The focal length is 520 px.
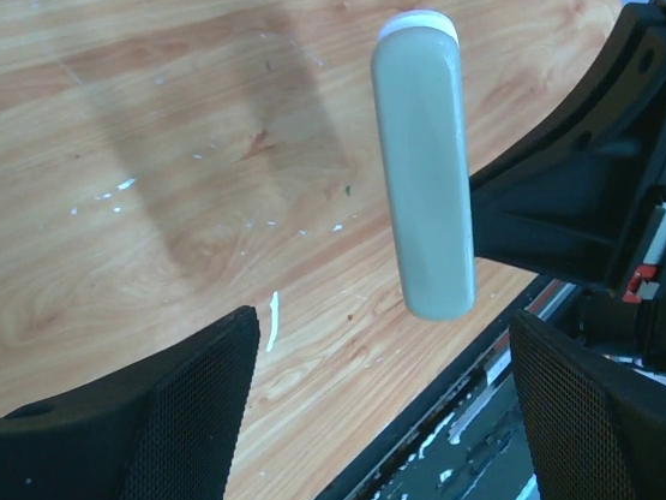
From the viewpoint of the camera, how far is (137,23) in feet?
0.859

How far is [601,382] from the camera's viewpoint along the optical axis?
86mm

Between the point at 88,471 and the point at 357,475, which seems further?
the point at 357,475

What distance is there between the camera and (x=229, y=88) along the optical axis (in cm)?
28.9

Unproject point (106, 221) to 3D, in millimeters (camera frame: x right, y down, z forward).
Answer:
(-105, -13, 253)

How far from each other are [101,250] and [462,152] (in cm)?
17.5

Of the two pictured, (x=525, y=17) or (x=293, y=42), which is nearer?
(x=293, y=42)

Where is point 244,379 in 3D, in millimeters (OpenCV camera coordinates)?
(-23, 34, 140)

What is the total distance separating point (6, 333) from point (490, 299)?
0.325m

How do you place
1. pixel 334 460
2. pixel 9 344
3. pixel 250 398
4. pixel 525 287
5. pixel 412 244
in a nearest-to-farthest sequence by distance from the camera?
pixel 412 244 → pixel 9 344 → pixel 250 398 → pixel 334 460 → pixel 525 287

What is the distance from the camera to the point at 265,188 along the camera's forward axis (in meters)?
0.301

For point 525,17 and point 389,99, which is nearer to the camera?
point 389,99

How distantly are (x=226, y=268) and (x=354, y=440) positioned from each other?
0.469 ft

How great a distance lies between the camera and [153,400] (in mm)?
87

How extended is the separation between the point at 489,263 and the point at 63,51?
321 mm

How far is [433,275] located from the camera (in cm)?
18.5

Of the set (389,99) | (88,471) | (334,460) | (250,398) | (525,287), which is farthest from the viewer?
(525,287)

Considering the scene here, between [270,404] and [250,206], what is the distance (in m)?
0.113

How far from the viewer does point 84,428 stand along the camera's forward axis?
6.9cm

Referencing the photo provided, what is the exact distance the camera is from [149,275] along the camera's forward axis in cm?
26.4

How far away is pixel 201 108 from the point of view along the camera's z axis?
0.916 ft

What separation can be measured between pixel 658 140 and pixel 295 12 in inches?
8.87

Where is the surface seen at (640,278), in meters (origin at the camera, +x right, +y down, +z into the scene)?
(0.121, 0.011, 0.192)
